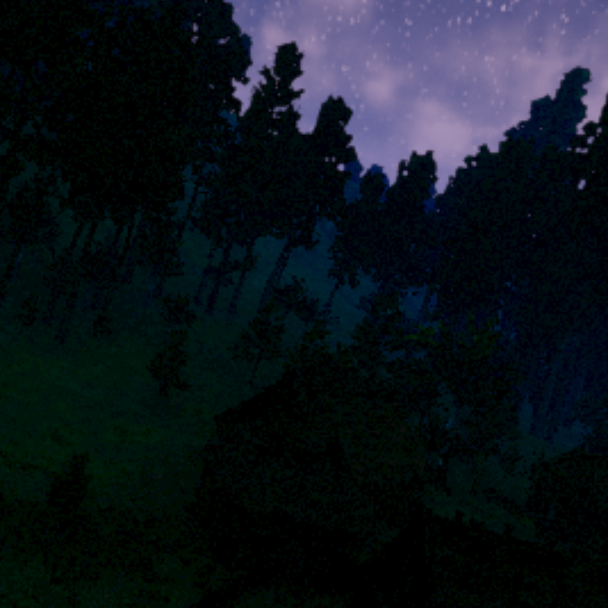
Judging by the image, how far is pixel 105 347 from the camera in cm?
6543

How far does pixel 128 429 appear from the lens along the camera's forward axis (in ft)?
153

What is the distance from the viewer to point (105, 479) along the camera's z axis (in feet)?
127

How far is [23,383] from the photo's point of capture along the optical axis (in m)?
48.5

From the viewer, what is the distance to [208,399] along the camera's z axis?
2496 inches

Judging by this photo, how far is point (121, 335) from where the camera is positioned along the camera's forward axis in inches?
2741

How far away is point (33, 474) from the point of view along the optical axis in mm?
35865

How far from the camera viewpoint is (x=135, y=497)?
38.4 m

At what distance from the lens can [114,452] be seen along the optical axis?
4242 cm
